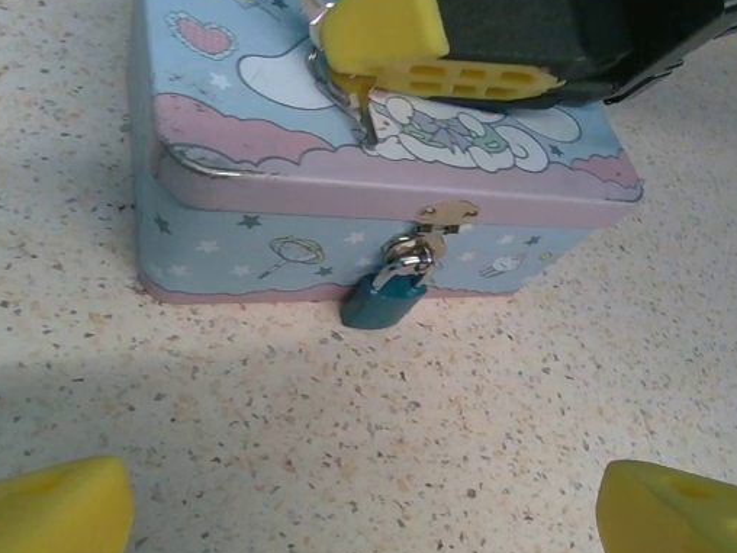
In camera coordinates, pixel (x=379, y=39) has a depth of 148 mm.
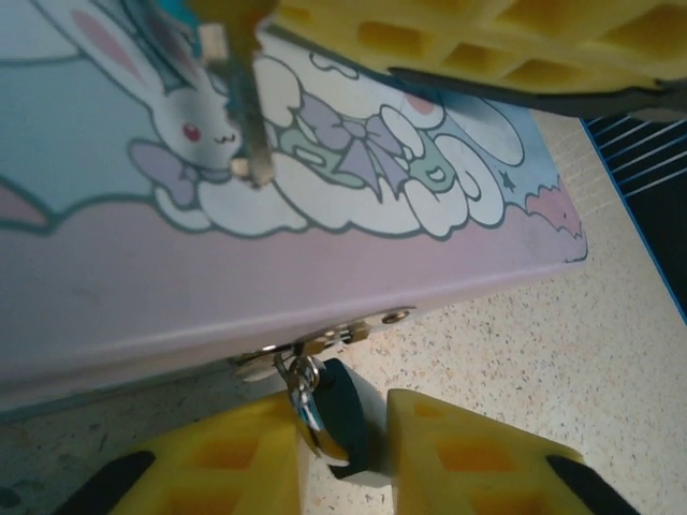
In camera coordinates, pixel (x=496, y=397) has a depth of 187 mm.
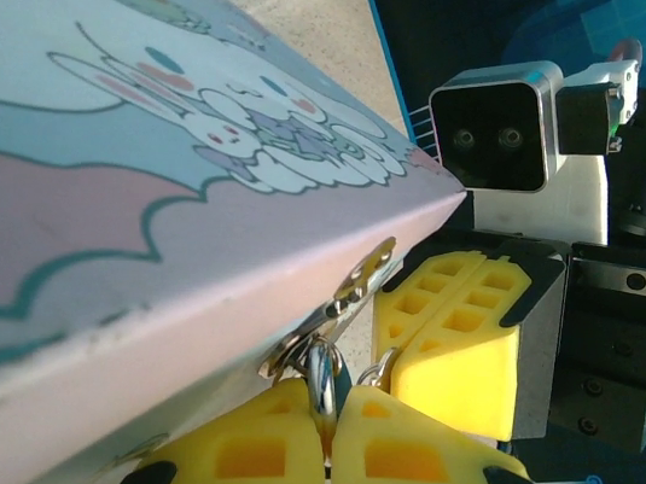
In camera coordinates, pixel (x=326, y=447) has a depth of 69 mm.
